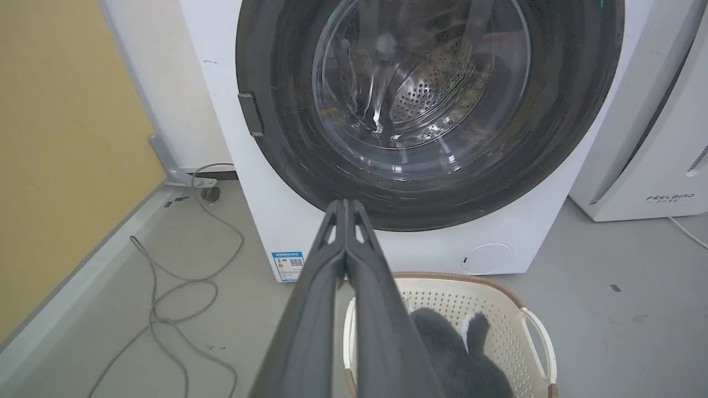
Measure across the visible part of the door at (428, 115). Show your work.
Real size ≈ 48.3 cm
Opposite edges: (244, 115), (595, 115)
Apparent size = 595 − 244 = 351 px
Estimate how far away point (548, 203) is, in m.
0.505
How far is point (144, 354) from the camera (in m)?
0.584
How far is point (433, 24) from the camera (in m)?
0.364
